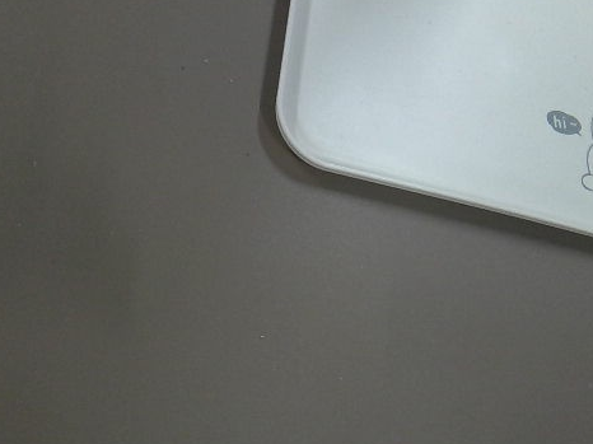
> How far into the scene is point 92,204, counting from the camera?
11.6 in
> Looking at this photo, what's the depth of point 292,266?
12.6 in
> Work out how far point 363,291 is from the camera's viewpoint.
13.1 in
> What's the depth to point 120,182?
11.9 in
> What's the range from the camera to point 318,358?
12.3 in
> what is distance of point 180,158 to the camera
12.4 in
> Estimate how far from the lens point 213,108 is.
13.0 in
